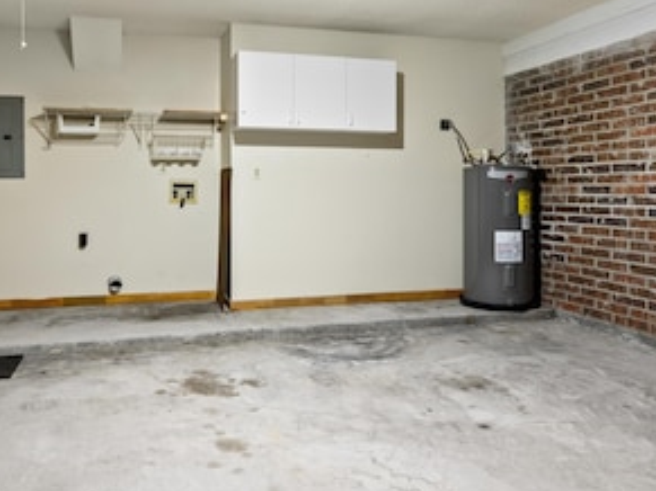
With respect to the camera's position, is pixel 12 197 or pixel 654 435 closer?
pixel 654 435

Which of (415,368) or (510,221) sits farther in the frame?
(510,221)

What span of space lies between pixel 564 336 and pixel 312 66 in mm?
2953

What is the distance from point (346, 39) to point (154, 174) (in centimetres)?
216

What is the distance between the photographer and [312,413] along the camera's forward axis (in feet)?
9.94

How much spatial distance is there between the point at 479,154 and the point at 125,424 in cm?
409

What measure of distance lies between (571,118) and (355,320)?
253cm

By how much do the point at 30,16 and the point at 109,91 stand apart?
87 cm

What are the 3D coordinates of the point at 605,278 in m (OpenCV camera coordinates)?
(2.16, 0.23, 4.84)

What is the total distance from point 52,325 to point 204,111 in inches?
88.2

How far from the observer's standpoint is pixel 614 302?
478cm

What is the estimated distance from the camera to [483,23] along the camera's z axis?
5.06m

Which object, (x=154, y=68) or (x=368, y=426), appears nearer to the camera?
(x=368, y=426)

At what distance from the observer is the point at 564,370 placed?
3843 mm

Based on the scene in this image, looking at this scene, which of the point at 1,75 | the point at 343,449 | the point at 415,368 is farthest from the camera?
the point at 1,75

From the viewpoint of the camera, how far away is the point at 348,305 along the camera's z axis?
535cm

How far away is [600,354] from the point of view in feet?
13.9

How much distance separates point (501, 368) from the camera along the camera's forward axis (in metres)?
3.86

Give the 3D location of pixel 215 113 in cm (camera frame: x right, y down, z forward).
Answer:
(-105, -122, 513)

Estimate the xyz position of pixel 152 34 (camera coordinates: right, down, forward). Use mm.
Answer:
(-1637, -1951, 5043)

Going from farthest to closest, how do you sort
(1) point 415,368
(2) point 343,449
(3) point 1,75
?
(3) point 1,75 > (1) point 415,368 > (2) point 343,449

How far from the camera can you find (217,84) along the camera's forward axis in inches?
208

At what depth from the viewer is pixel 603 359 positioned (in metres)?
4.12
